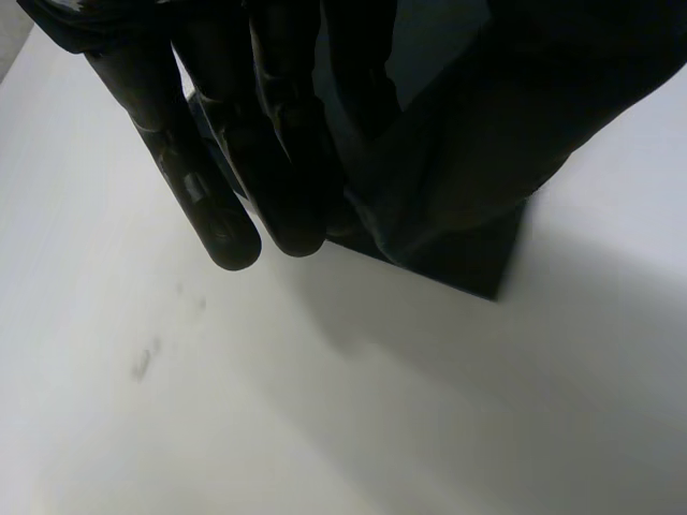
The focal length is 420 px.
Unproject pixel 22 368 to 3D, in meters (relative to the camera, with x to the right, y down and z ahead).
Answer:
(-0.237, 0.079, 0.307)

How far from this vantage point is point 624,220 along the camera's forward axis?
0.15 meters

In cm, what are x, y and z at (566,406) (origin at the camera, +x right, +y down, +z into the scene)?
(7.2, 4.7, 13.6)

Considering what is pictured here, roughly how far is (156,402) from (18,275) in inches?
9.36

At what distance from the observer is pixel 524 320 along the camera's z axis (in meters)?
0.15

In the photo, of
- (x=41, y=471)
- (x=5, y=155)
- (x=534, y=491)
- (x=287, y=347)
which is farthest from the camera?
(x=5, y=155)

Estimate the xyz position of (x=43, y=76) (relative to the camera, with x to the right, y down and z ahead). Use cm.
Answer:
(-36.2, -22.2, 50.3)

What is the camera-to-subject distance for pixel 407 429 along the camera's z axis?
0.494 ft

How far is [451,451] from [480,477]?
0.01 m

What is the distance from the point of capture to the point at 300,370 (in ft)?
0.58

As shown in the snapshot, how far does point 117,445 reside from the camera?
0.23 meters

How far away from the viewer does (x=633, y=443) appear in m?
0.13

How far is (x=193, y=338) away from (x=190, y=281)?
34 millimetres

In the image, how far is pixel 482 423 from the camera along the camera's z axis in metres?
0.14

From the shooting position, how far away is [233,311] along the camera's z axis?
0.21 metres

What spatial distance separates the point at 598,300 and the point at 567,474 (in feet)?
0.19

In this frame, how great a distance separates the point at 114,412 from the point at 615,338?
24.7 centimetres

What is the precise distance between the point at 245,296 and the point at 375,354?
7.8 cm

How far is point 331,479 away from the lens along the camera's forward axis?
15.6cm

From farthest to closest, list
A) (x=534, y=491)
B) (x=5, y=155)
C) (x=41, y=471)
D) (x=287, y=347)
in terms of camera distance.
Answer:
1. (x=5, y=155)
2. (x=41, y=471)
3. (x=287, y=347)
4. (x=534, y=491)

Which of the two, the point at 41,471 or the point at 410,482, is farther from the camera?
the point at 41,471

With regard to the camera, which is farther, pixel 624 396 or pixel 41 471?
pixel 41 471
